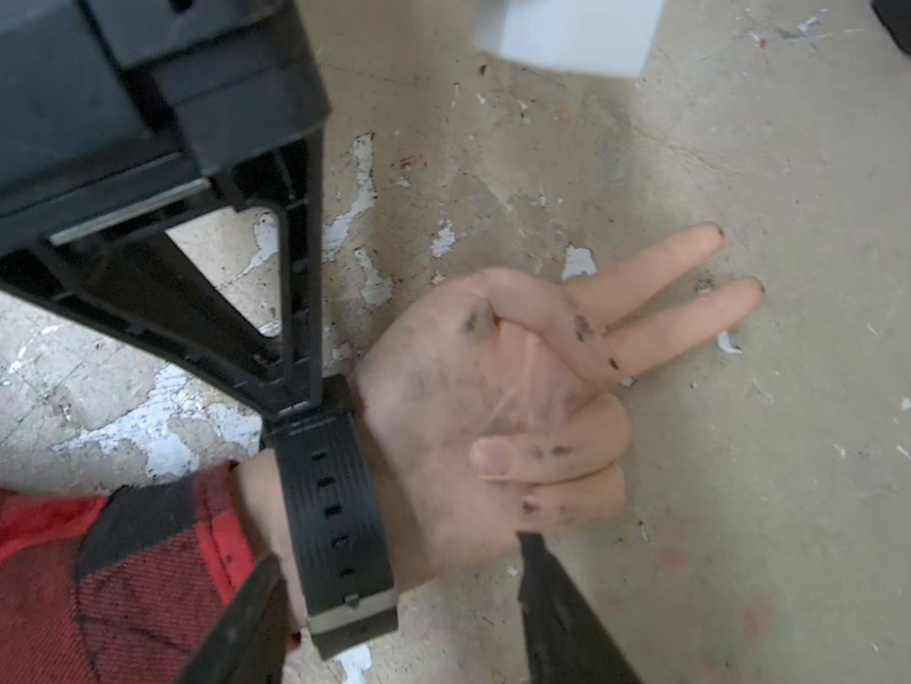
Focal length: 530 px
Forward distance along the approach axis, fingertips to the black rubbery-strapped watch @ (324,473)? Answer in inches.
1.4 inches
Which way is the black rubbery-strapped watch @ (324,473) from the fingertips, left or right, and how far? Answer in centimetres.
left 2.1 centimetres
